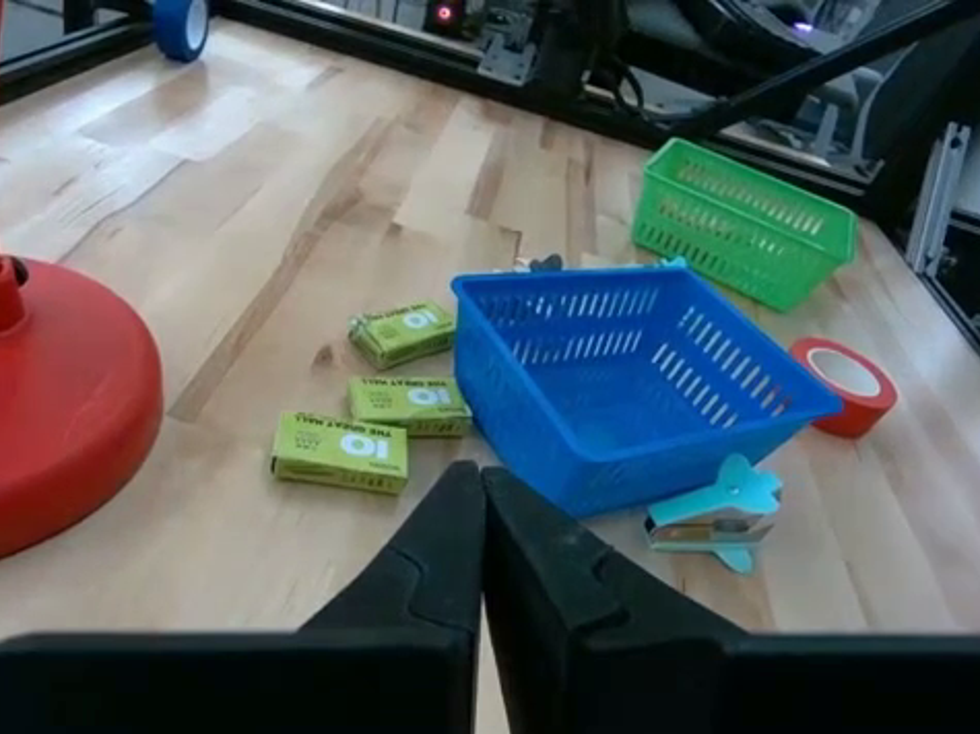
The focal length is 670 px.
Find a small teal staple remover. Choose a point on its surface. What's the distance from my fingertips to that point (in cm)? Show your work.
Where the fingertips would meet: pixel (480, 496), depth ≈ 11.0 cm
Small teal staple remover: pixel (714, 512), depth ≈ 31.0 cm
Forward = object depth − fingertip depth = 31.0 − 11.0 = 20.0 cm
Right of the fingertips ≈ 12.8 cm
Down from the fingertips ≈ 4.3 cm
Distance = √(forward² + right² + down²) = √(20.0² + 12.8² + 4.3²) = 24.1 cm
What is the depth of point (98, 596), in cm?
24.7
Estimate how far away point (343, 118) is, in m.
0.611
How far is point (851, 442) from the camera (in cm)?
41.7
